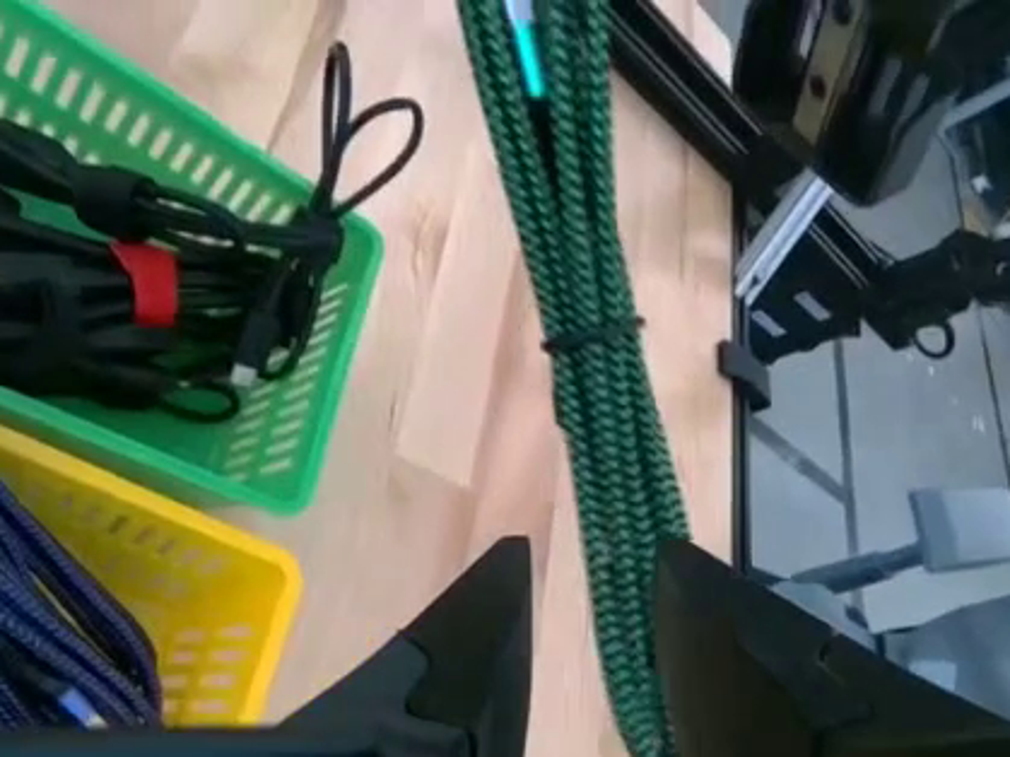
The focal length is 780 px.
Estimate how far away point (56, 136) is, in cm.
24.4
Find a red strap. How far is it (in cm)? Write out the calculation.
Position in the image: (148, 263)
Endpoints: (144, 244), (144, 326)
Span in pixels = 326 - 244 = 82 px
Actual span ≈ 2.4 cm
Distance from the camera = focal length · actual span / span in pixels = 780 · 2.4 / 82 = 22.8 cm
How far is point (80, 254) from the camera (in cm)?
21.8
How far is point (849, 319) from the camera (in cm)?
73.8
